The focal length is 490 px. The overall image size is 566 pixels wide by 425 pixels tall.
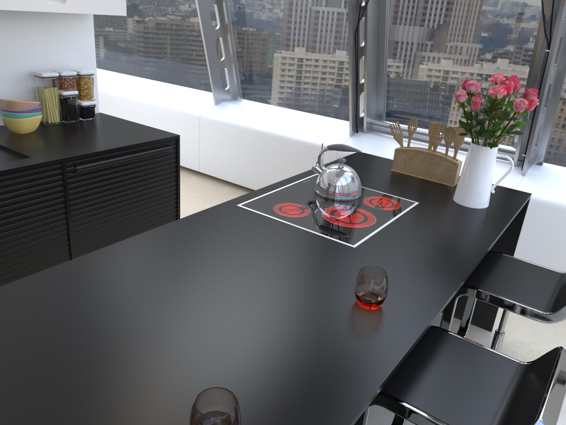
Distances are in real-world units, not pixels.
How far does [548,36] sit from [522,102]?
148cm

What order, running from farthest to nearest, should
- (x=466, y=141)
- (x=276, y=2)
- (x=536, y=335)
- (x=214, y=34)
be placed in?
(x=214, y=34) → (x=276, y=2) → (x=466, y=141) → (x=536, y=335)

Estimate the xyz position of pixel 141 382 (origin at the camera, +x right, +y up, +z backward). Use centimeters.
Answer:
(-31, -37, -107)

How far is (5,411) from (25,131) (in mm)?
2232

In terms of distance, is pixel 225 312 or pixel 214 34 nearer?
pixel 225 312

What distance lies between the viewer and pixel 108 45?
5.91 meters

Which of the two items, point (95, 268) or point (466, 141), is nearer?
point (95, 268)

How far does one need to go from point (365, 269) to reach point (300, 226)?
0.52m

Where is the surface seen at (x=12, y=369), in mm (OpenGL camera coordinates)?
(-595, -345, -1080)

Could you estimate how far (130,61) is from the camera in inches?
229

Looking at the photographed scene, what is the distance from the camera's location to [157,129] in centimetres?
316

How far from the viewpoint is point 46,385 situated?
3.42 ft

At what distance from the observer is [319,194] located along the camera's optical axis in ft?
7.43

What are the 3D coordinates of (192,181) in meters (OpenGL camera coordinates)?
(-0.90, 0.31, -4.85)

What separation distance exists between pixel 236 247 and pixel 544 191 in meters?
2.44

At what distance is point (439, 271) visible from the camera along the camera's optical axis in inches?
65.5

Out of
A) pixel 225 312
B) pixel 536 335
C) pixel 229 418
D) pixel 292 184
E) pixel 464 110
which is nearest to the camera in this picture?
pixel 229 418

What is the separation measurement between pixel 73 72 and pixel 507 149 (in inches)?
118

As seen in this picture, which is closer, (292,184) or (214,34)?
(292,184)

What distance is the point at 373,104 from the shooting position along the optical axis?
406 cm

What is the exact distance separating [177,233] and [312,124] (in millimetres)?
2782

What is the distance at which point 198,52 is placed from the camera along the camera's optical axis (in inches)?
199

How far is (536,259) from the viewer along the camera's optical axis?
328cm
